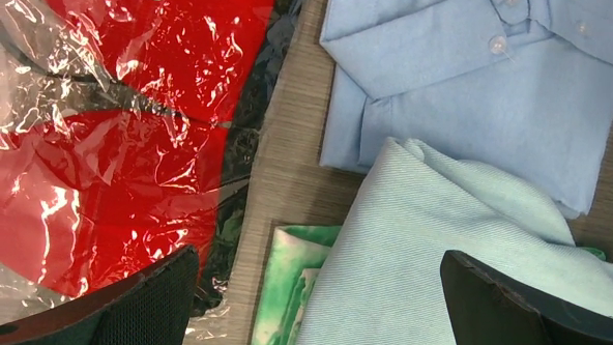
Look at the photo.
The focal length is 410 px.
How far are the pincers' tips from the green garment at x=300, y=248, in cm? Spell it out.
twelve centimetres
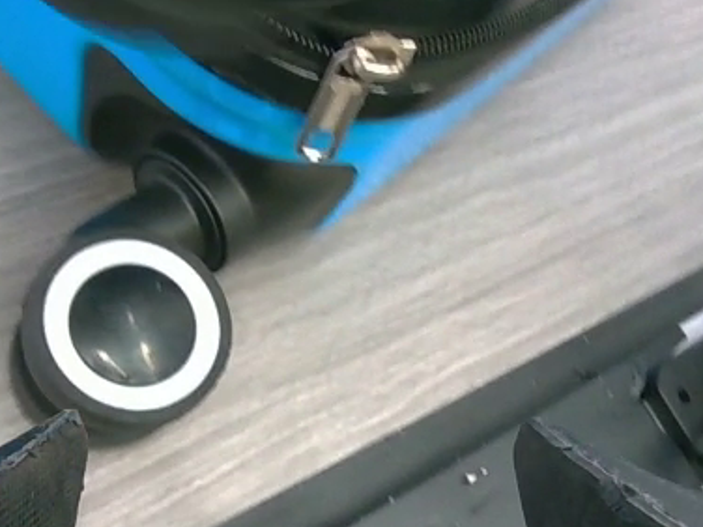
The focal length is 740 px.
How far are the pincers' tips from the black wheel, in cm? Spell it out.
seven centimetres
